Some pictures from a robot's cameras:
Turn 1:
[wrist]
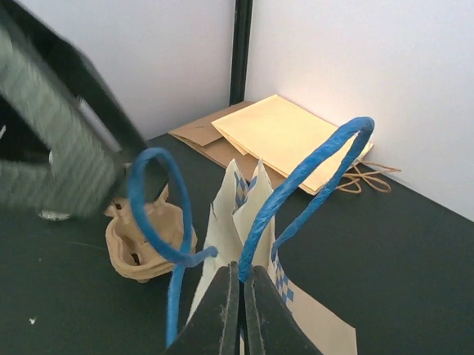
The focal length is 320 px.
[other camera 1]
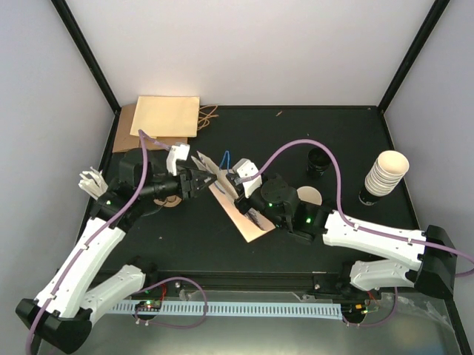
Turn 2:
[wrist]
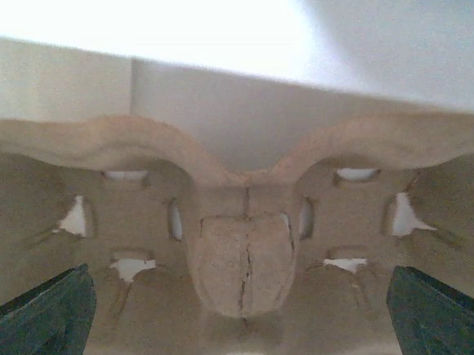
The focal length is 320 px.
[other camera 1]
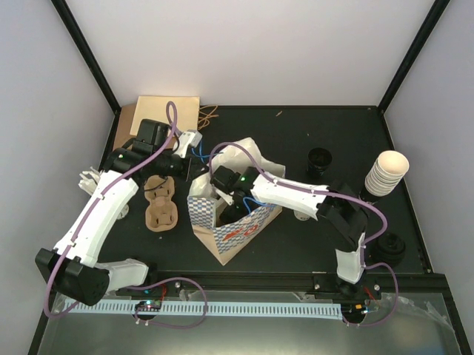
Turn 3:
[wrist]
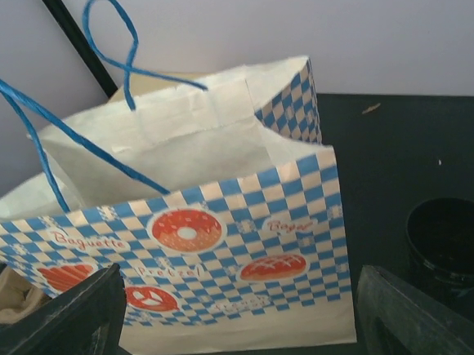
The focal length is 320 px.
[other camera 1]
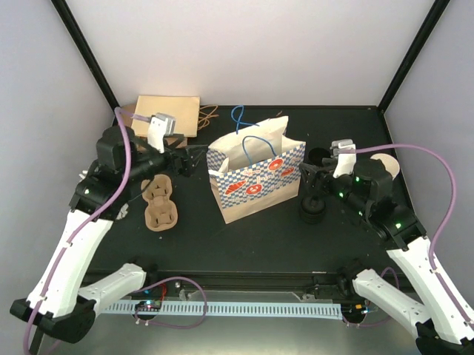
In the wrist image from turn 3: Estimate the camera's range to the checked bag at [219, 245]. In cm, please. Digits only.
22
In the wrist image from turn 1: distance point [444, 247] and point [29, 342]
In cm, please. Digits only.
57
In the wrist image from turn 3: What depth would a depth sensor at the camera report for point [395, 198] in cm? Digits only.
46
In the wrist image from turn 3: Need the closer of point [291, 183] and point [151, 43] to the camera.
point [291, 183]
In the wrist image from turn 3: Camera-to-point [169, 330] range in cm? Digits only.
33
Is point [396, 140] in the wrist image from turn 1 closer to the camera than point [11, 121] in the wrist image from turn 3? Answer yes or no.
Yes
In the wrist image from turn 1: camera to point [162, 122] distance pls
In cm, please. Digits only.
77
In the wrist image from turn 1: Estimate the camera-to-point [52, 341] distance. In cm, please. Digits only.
35
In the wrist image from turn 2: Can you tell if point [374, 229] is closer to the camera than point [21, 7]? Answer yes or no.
No
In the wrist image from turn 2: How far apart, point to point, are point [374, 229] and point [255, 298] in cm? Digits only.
8
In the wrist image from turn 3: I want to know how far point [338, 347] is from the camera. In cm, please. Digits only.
36
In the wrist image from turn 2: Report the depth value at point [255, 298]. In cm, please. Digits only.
11
